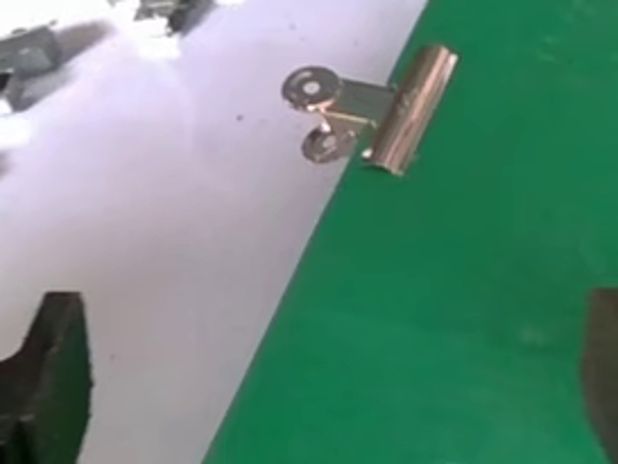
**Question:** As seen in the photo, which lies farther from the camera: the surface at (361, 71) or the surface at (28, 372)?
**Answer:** The surface at (361, 71).

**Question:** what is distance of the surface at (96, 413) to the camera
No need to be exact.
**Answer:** 491 millimetres.

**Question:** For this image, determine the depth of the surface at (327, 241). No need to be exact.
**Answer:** 375 millimetres.

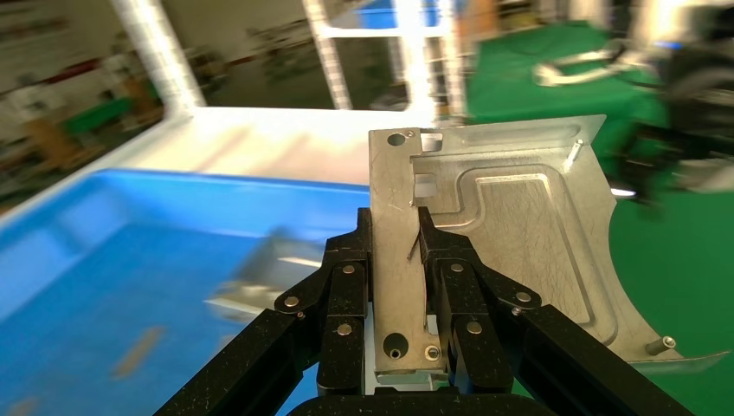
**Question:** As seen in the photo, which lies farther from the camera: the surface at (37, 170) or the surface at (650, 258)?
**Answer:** The surface at (37, 170).

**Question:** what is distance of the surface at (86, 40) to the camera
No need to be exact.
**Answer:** 4134 millimetres.

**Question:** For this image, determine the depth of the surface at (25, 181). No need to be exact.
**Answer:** 3064 millimetres.

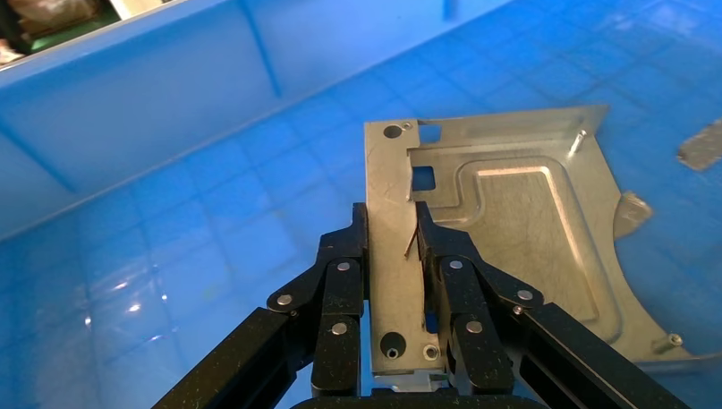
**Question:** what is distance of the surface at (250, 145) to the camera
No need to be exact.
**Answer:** 279 millimetres.

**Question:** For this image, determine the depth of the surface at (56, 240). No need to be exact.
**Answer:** 252 millimetres.

